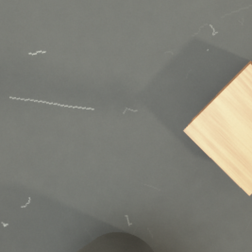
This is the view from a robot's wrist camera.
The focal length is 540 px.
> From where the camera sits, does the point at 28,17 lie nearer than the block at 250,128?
No.
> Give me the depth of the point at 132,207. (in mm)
About 300 mm.
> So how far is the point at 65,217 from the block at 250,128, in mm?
About 126 mm.
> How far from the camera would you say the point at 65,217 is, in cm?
About 31.0 cm.
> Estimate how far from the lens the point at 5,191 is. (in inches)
About 12.4 in.
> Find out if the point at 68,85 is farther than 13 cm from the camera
Yes.
